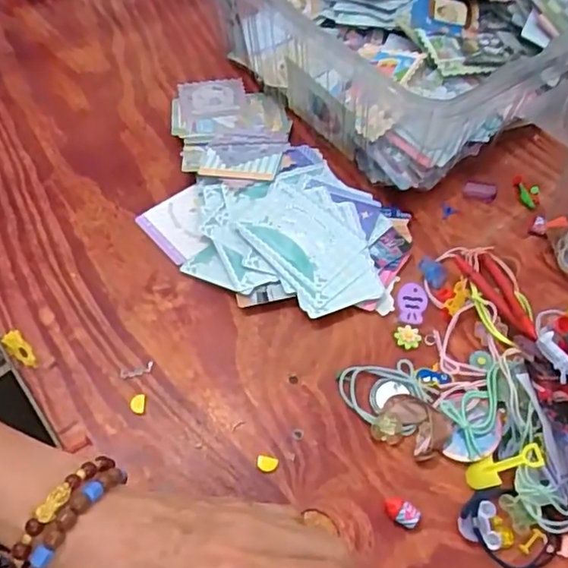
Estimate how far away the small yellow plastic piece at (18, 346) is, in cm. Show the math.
Endpoints: (7, 331), (35, 367)
True size ≈ 3.1 cm
Size in pixels = √((35 - 7)² + (367 - 331)²) = 46 px
Focal length ≈ 590 px
Distance from the camera = focal length · true size / size in pixels = 590 · 3.1 / 46 = 39.8 cm
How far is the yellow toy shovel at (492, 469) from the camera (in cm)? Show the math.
Endpoints: (466, 483), (542, 449)
True size ≈ 5.1 cm
Size in pixels = √((542 - 466)² + (483 - 449)²) = 83 px
Distance from the camera = focal length · true size / size in pixels = 590 · 5.1 / 83 = 36.3 cm
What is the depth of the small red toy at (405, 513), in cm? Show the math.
Endpoints: (384, 502), (419, 522)
True size ≈ 2.4 cm
Size in pixels = √((419 - 384)² + (522 - 502)²) = 40 px
Distance from the camera = focal length · true size / size in pixels = 590 · 2.4 / 40 = 35.4 cm
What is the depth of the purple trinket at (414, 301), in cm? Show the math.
Endpoints: (412, 282), (412, 325)
True size ≈ 3.2 cm
Size in pixels = 325 - 282 = 43 px
Distance from the camera = focal length · true size / size in pixels = 590 · 3.2 / 43 = 43.9 cm
